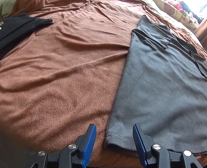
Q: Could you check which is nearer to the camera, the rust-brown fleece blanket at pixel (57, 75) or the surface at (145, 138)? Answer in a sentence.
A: Between the rust-brown fleece blanket at pixel (57, 75) and the surface at (145, 138), the one that comes first in depth is the surface at (145, 138).
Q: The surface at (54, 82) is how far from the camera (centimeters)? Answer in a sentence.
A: Looking through the camera, the surface at (54, 82) is about 17.2 centimeters away.
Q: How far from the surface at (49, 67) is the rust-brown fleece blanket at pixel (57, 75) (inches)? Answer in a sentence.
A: The distance separating the rust-brown fleece blanket at pixel (57, 75) and the surface at (49, 67) is roughly 1.3 inches.
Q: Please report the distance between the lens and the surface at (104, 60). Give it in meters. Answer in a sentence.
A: In camera coordinates, the surface at (104, 60) has a depth of 0.232 meters.
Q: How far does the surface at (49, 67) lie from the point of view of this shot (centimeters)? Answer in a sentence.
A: The estimated depth of the surface at (49, 67) from the camera is 19.1 centimeters.
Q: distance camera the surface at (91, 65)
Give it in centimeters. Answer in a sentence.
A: The camera sees the surface at (91, 65) at a depth of 21.4 centimeters.
